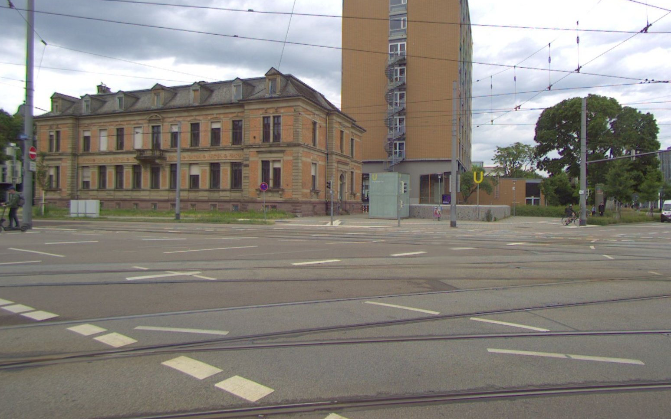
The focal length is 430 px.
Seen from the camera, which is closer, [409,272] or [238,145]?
[409,272]

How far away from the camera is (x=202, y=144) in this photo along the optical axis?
43.9 meters

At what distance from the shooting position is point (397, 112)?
64.5 meters

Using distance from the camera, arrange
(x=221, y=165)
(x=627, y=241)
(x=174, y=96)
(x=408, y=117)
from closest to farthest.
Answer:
(x=627, y=241) < (x=221, y=165) < (x=174, y=96) < (x=408, y=117)

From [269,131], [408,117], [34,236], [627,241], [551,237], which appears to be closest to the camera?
[34,236]

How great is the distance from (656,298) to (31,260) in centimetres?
1251

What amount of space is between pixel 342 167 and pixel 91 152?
2930cm

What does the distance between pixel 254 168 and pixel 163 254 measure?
30.6m

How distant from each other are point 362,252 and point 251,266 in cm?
385

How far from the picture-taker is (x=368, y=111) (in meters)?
65.7

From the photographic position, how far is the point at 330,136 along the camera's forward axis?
45.8 meters

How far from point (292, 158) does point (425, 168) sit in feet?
96.4

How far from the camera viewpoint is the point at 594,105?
70.8 m

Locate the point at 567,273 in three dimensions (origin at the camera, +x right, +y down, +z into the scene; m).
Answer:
(4.91, 1.31, 9.14)

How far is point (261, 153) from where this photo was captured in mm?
40830

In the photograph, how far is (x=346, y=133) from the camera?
50.6 metres

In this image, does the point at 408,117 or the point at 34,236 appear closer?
the point at 34,236

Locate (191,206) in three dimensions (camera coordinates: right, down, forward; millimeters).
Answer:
(-13584, -256, 40220)

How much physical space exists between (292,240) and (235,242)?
196 cm

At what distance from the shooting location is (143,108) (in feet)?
153

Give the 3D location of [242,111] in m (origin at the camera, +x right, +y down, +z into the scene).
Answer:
(-9.07, -9.16, 41.38)

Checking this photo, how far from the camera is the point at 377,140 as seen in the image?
65.3 meters
